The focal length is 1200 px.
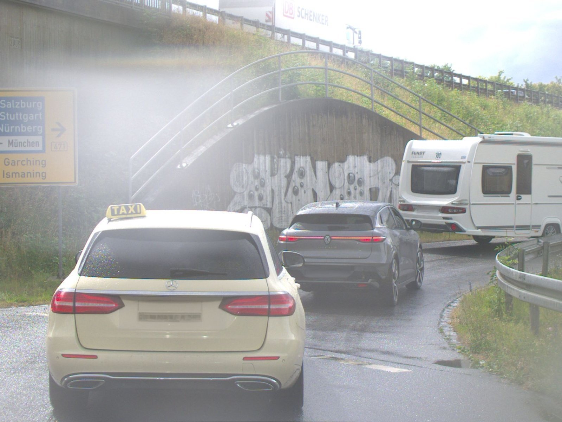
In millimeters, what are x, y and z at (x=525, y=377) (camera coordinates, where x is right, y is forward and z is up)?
(2142, 10575, -1442)

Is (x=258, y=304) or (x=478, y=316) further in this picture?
(x=478, y=316)

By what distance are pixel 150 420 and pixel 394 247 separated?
9.25 metres

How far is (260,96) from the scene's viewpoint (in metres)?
30.0

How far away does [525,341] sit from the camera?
1262 cm

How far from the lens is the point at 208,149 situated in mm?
27702

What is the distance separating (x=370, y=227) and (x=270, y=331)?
30.1ft

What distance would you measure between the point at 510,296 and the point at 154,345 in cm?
842

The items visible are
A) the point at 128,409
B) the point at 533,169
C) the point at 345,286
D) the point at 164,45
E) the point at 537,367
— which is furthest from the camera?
the point at 164,45

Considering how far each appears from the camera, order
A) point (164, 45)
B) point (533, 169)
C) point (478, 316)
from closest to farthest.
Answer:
point (478, 316), point (533, 169), point (164, 45)

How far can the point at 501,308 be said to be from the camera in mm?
15371

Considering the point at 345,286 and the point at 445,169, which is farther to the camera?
the point at 445,169

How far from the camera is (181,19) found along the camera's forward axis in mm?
35006

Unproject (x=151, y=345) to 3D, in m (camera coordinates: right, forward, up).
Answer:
(-0.84, 7.76, -0.86)

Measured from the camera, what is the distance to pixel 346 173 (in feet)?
103

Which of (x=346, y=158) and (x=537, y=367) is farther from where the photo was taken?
(x=346, y=158)

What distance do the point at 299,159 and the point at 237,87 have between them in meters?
2.43

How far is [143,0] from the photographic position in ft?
109

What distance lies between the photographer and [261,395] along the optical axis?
7.73 meters

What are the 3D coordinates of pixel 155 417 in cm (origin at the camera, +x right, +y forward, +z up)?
(-81, 775, -132)

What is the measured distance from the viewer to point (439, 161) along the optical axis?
27.6 metres

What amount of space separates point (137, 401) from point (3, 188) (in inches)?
738

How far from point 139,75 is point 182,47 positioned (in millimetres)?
1943
